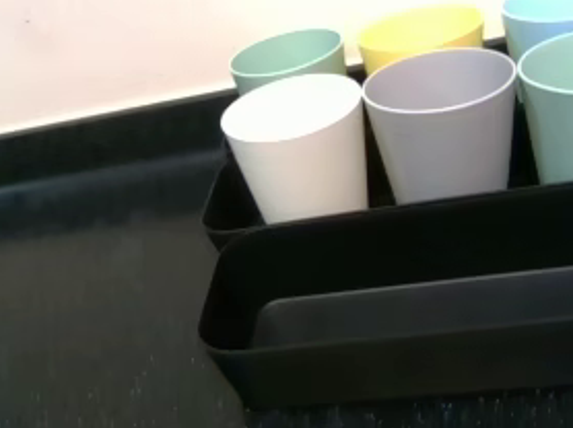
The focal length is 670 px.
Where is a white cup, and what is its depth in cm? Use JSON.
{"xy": [275, 110], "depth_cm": 38.7}
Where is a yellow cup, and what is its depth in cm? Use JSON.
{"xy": [431, 27], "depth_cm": 46.9}
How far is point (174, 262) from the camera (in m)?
0.428
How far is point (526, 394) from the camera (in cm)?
27.4
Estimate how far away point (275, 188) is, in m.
0.347
